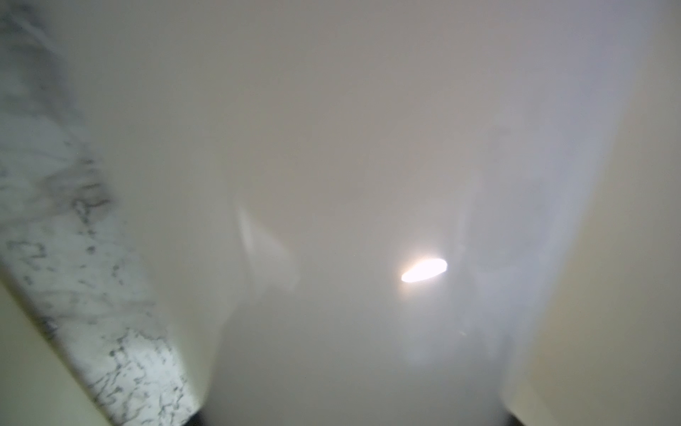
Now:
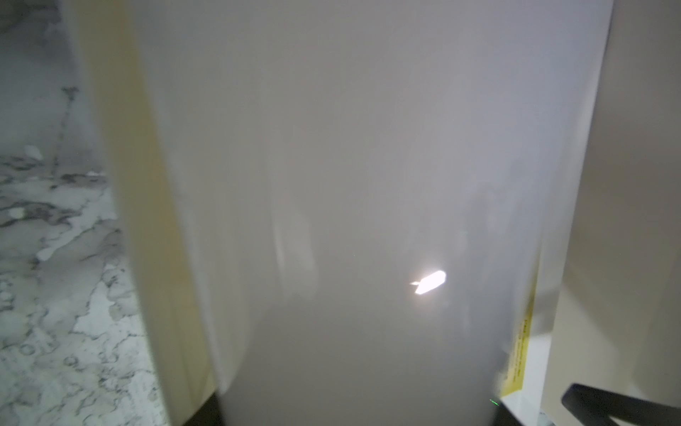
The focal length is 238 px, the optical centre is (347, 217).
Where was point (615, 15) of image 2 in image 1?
out of view
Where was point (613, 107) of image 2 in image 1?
out of view
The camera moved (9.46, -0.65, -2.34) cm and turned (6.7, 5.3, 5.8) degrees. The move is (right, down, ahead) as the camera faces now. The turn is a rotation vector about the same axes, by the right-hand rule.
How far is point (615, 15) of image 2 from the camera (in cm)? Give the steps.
Match in image 1: out of view, so can't triangulate
Depth ≈ 12.1 cm
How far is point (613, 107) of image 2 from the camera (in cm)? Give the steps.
Match in image 1: out of view, so can't triangulate
Depth ≈ 12.9 cm
